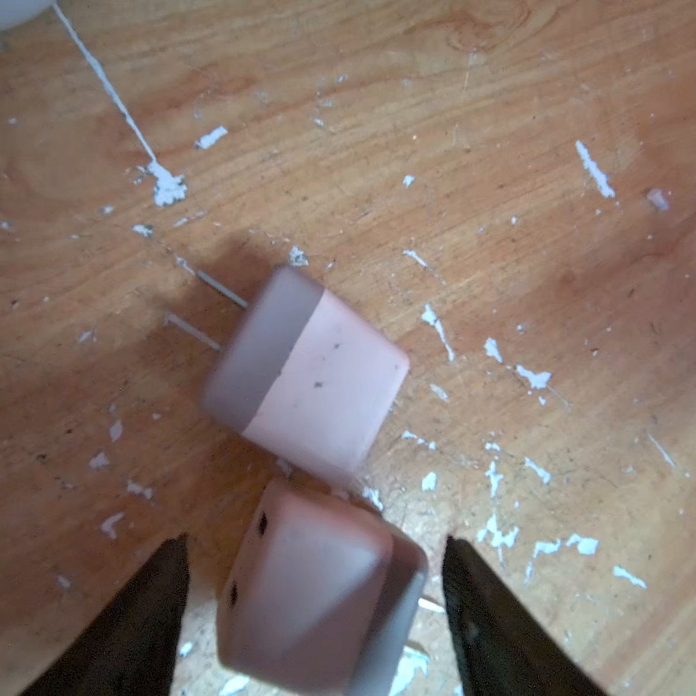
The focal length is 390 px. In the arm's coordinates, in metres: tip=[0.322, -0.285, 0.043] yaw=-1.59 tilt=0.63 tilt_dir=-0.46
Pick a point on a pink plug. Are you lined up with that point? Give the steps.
Pink plug: at (314, 602)
Where the gripper would land if it went straight down: (310, 557)
Gap right in the image ≈ 0.001 m
Gap up in the image ≈ -0.010 m
Image right, in the arm's axes = (cos(yaw), sin(yaw)) = (cos(-1.59), sin(-1.59)) = (-0.019, -1.000)
Image up, in the arm's axes = (-sin(yaw), cos(yaw)) = (1.000, -0.019)
Move = gap right × image right + gap up × image up = 0.001 × (-0.019, -1.000) + (-0.010) × (1.000, -0.019) = (-0.010, -0.001) m
New position = tip + move = (0.322, -0.285) + (-0.010, -0.001) = (0.312, -0.286) m
Distance to move = √((-0.010)² + (-0.001)²) = 0.010 m
Lined up (within 0.02 m)? 0.010 < 0.02, so yes
